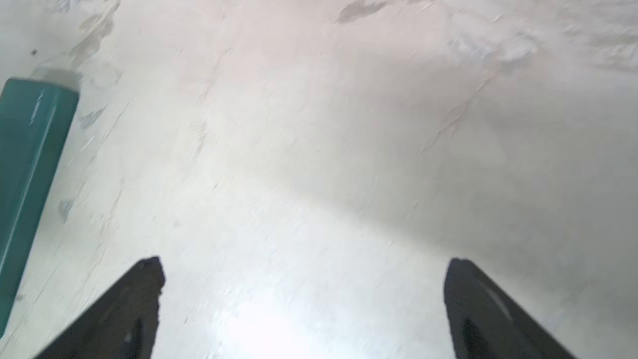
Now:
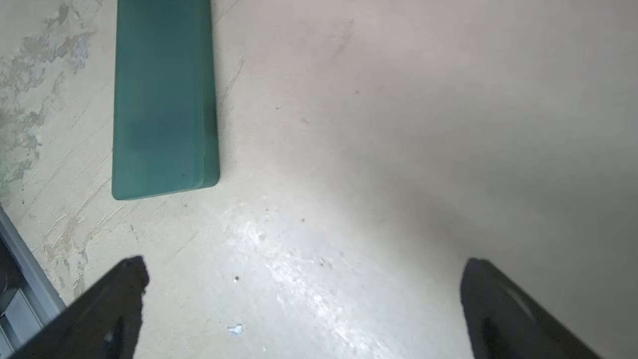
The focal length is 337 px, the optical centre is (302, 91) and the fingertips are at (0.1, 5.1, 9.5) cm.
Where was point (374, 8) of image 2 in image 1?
[220, 108]
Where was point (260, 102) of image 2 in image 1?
[140, 215]
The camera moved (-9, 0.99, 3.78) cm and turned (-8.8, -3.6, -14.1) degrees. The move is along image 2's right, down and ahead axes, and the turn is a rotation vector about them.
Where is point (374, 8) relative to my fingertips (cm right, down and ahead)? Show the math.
In image 1: (220, 108)
Lens distortion: small
With the camera's turn undone = (220, 108) rotated by (8.8, 3.6, 14.1) degrees = (246, 39)
Shift in x = 246 - 374 = -128 px
Pixels from centre = 246 - 302 = -56 px
Depth = (focal length * move right - pixels from centre * move ahead) / shift = (337 * (-9) - (-56) * 3.78) / (-128) = (-3033 - (-211.68)) / (-128) = -2821.32 / (-128) = 22.0 cm
Right of the camera: about 4.7 cm
Down from the camera: about -5.0 cm
Offset = (right, down, depth) - fingertips = (4.7, -5.0, 22.0) - (0.1, 5.1, 9.5) = (4.6, -10.1, 12.5) cm
Is that point where the fingertips would close? no
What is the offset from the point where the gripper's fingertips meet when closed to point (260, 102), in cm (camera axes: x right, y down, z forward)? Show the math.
In image 1: (140, 215)
Lens distortion: small
With the camera's turn undone = (140, 215) rotated by (8.8, 3.6, 14.1) degrees = (153, 119)
Shift in x = 153 - 260 = -107 px
Pixels from centre = 153 - 302 = -149 px
Depth = (focal length * move right - pixels from centre * move ahead) / shift = (337 * (-9) - (-149) * 3.78) / (-107) = (-3033 - (-563.22)) / (-107) = -2469.78 / (-107) = 23.1 cm
Right of the camera = (x - centre x) * depth / focal length = (260 - 302) * 23.1 / 337 = -2.9 cm
Down from the camera = (y - centre y) * depth / focal length = (102 - 91) * 23.1 / 337 = 0.8 cm
Offset = (right, down, depth) - fingertips = (-2.9, 0.8, 23.1) - (0.1, 5.1, 9.5) = (-3.0, -4.3, 13.6) cm
Is that point where the fingertips would close? no
